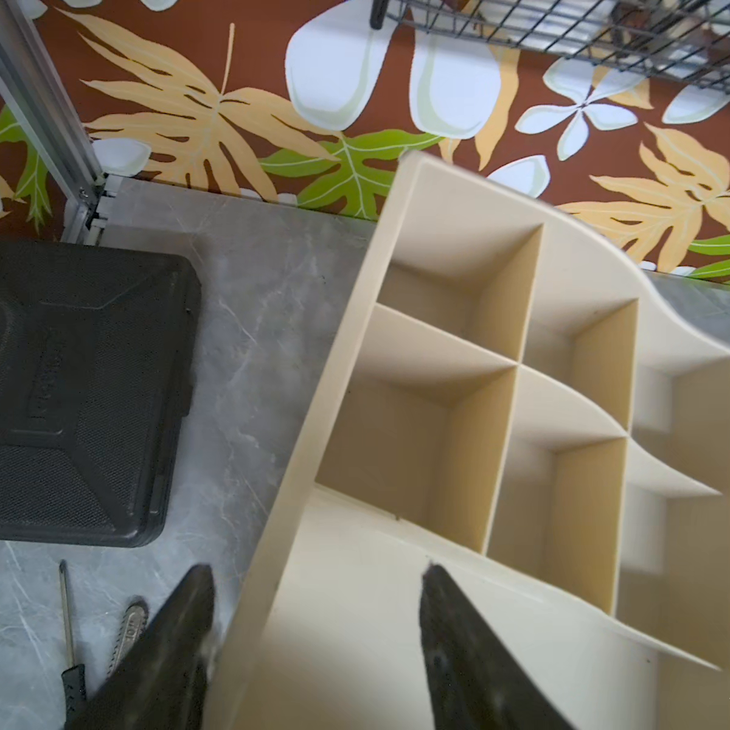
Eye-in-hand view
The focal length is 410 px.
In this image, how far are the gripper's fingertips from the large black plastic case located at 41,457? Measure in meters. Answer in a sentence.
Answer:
The large black plastic case located at 41,457 sits 0.292 meters from the gripper's fingertips.
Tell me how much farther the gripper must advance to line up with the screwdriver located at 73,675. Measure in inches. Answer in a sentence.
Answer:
The along-axis distance from the fingertips to the screwdriver located at 73,675 works out to 4.3 inches.
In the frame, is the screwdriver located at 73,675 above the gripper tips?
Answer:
No.
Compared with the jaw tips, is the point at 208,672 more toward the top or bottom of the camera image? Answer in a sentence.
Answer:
The point at 208,672 is nearer the bottom of the camera image than the jaw tips.
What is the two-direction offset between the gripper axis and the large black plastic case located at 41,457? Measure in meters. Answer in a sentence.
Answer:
The in-plane displacement from the gripper axis to the large black plastic case located at 41,457 amounts to 0.203 meters to the left and 0.109 meters down.
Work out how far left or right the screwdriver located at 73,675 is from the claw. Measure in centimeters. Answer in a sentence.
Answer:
The lateral shift required before the jaws line up with the screwdriver located at 73,675 is 17.9 centimeters to the left.
